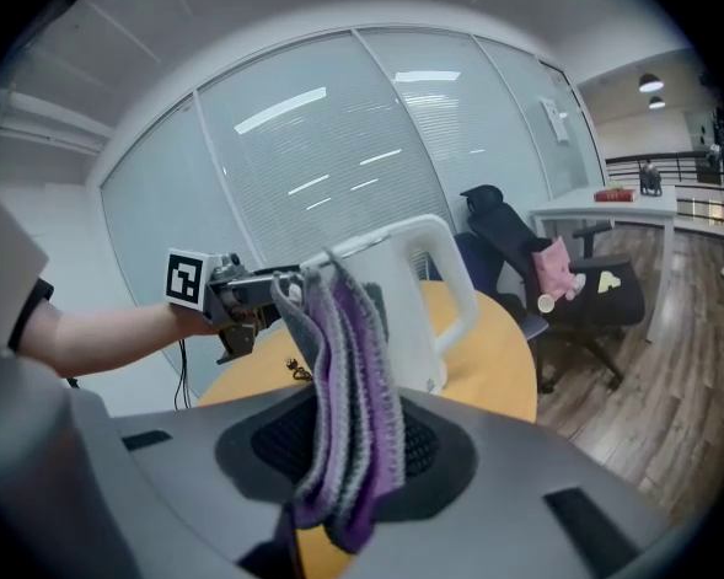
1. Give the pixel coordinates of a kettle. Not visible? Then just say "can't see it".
(408, 315)
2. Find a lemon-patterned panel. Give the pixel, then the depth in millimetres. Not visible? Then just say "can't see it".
can't see it
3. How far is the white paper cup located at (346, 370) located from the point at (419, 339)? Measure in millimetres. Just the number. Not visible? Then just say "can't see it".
can't see it
